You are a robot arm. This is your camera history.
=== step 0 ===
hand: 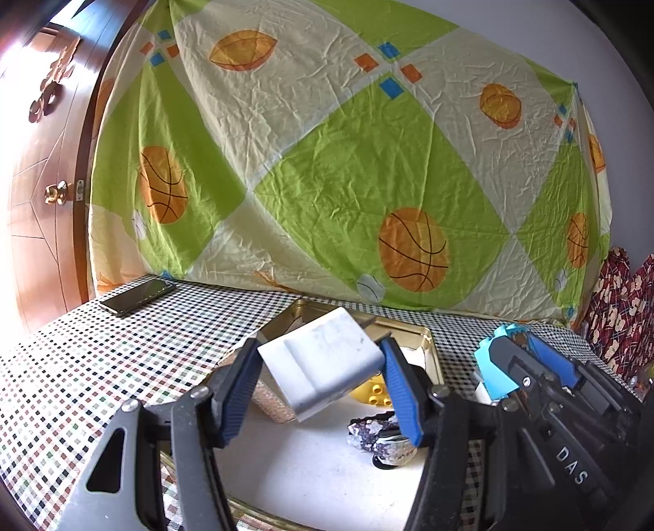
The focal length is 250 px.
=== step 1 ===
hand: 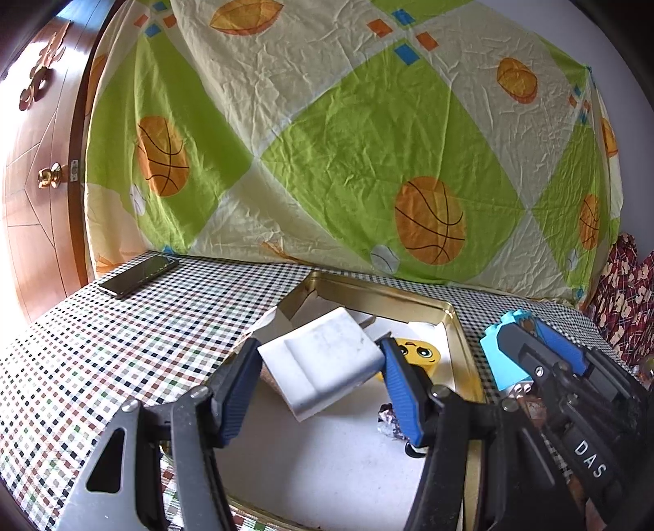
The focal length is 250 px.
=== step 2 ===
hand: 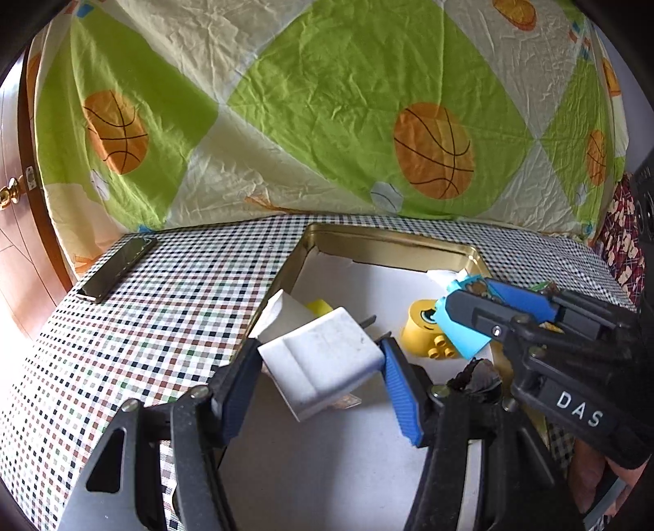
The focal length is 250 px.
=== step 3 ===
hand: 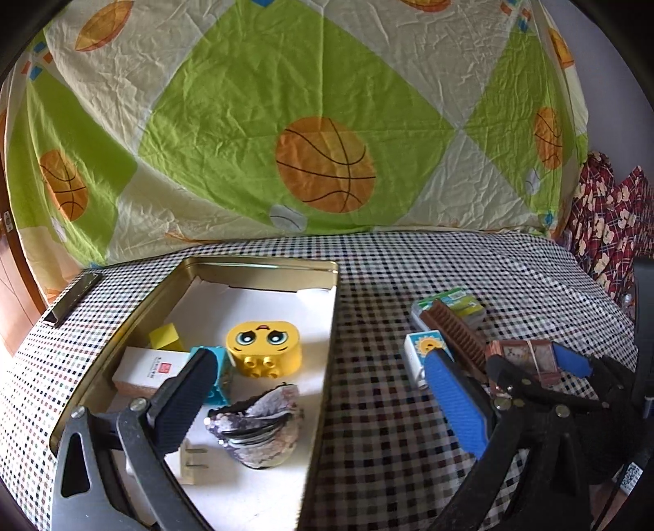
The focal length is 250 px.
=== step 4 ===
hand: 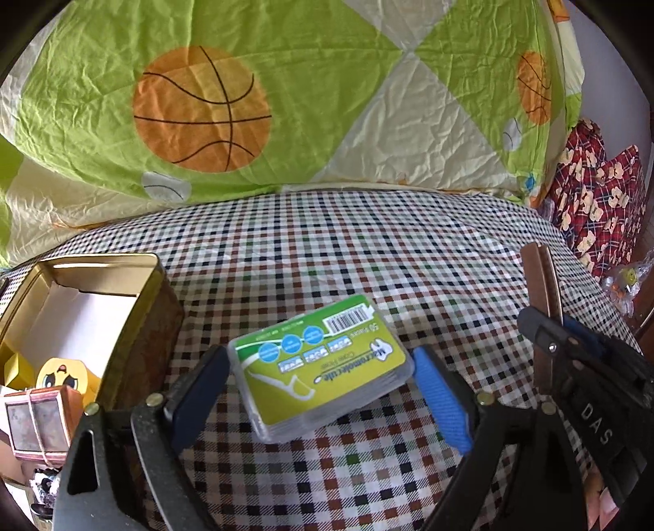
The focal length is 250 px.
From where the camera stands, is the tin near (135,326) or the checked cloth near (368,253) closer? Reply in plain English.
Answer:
Weighing the tin near (135,326) against the checked cloth near (368,253) for camera distance, the nearer is the tin.
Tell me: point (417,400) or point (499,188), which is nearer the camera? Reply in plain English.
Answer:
Between point (417,400) and point (499,188), the one more in the foreground is point (417,400).
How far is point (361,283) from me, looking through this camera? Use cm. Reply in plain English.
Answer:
The camera sees point (361,283) at a depth of 20.2cm.
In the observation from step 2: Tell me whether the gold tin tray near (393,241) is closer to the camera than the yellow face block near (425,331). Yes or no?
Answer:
No.
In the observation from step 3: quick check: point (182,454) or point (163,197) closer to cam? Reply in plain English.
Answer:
Out of point (182,454) and point (163,197), closest to the camera is point (182,454).
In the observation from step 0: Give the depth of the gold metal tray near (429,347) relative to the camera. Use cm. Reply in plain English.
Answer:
The photo places the gold metal tray near (429,347) at a depth of 28.1cm.
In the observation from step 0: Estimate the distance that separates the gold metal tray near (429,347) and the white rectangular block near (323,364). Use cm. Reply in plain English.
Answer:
Between the gold metal tray near (429,347) and the white rectangular block near (323,364), the distance is 23.1cm.
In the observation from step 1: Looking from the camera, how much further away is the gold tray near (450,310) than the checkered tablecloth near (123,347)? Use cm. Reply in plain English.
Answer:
The gold tray near (450,310) is farther from the camera than the checkered tablecloth near (123,347) by 8.1cm.
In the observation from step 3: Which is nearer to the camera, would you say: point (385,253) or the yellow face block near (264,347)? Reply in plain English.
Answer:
Depth-wise, of point (385,253) and the yellow face block near (264,347), the nearer is the yellow face block near (264,347).
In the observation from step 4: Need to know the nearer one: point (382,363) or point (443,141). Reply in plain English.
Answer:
Of point (443,141) and point (382,363), the one nearer the lens is point (382,363).
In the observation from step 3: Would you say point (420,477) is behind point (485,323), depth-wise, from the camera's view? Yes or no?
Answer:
No.
